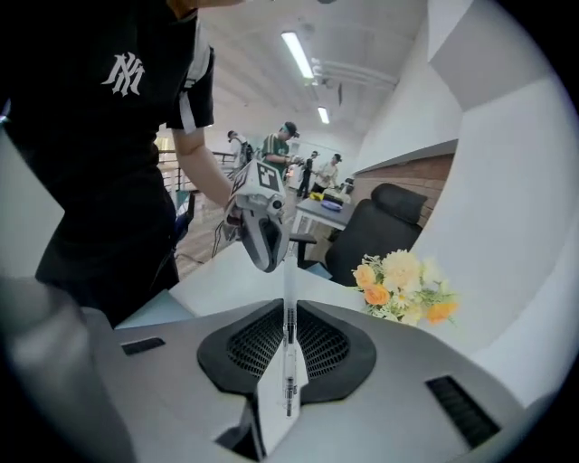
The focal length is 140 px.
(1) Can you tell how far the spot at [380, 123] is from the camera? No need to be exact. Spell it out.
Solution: one hundred seventy-six centimetres
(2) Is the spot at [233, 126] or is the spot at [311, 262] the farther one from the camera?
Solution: the spot at [233, 126]
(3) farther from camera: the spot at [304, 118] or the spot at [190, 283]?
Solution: the spot at [304, 118]
